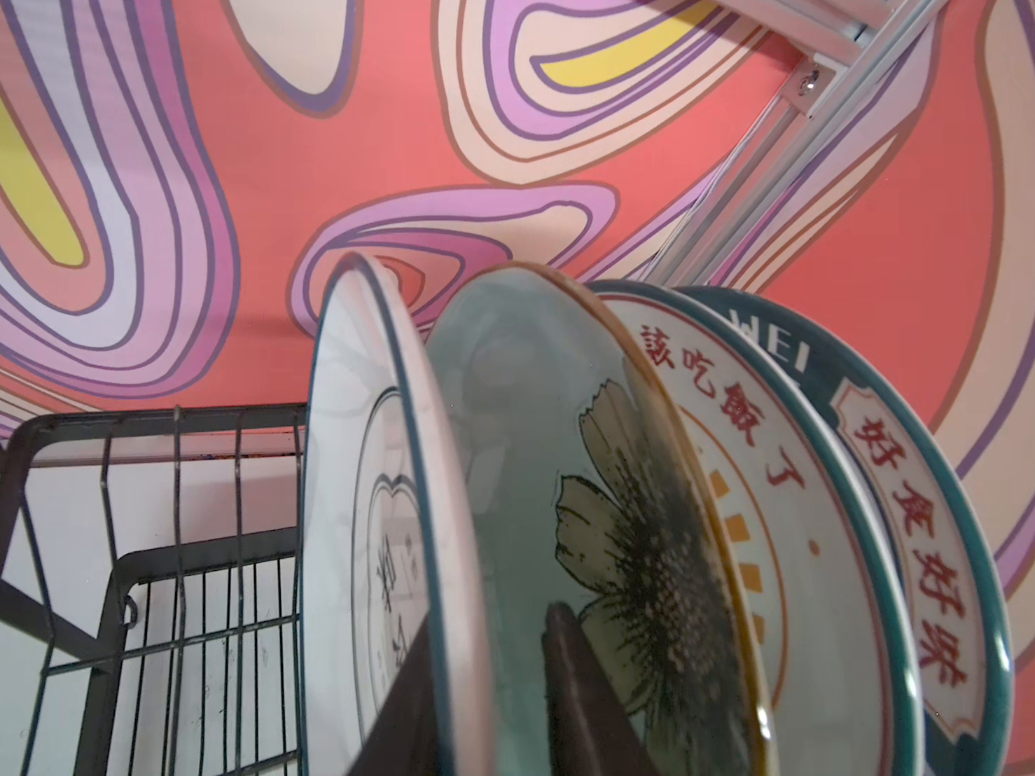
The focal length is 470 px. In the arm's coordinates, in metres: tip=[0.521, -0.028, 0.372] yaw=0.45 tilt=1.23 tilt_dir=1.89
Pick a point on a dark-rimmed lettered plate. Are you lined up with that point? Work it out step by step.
Dark-rimmed lettered plate: at (923, 526)
Spot straight below the gripper: (519, 635)
Offset right in the picture ≈ 0.110 m
Offset up in the picture ≈ 0.030 m
Picture right, in the arm's axes = (cos(yaw), sin(yaw)) = (cos(0.45), sin(0.45)) = (0.900, 0.435)
Picture up, in the arm's axes = (-sin(yaw), cos(yaw)) = (-0.435, 0.900)
Move = offset right × picture right + offset up × picture up = 0.110 × (0.900, 0.435) + 0.030 × (-0.435, 0.900) = (0.086, 0.075) m
Goal = tip + move = (0.521, -0.028) + (0.086, 0.075) = (0.607, 0.047) m
Length of the move = √(0.086² + 0.075²) = 0.114 m
Lined up (within 0.02 m)? 0.114 ≥ 0.02, so no
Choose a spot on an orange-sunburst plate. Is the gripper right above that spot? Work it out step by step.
Orange-sunburst plate: at (755, 489)
Spot straight below the gripper: (519, 635)
Offset right in the picture ≈ 0.072 m
Offset up in the picture ≈ 0.041 m
Picture right, in the arm's axes = (cos(yaw), sin(yaw)) = (cos(0.45), sin(0.45)) = (0.900, 0.435)
Picture up, in the arm's axes = (-sin(yaw), cos(yaw)) = (-0.435, 0.900)
Move = offset right × picture right + offset up × picture up = 0.072 × (0.900, 0.435) + 0.041 × (-0.435, 0.900) = (0.047, 0.068) m
Goal = tip + move = (0.521, -0.028) + (0.047, 0.068) = (0.568, 0.040) m
Length of the move = √(0.047² + 0.068²) = 0.083 m
Lined up (within 0.02 m)? 0.083 ≥ 0.02, so no
